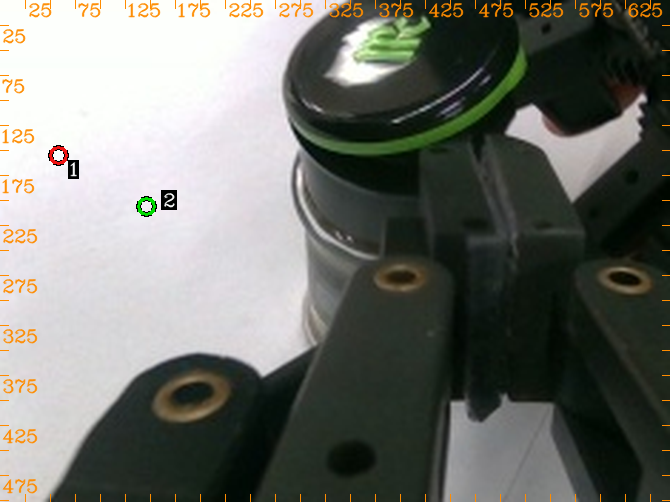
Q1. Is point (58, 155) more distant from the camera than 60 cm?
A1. no

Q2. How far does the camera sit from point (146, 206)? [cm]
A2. 22.3 cm

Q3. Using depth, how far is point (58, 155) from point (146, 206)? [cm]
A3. 3.9 cm

